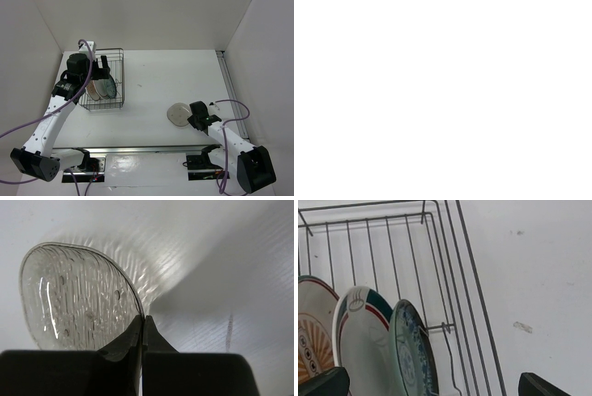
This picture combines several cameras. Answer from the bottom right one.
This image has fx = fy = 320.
Give the horizontal offset in the image from the fingertips to the rack located at (461,224). 3.0 cm right
Measured only along the gripper's pointing direction, how far away from the fingertips is the rack located at (461,224)? 40.1 cm
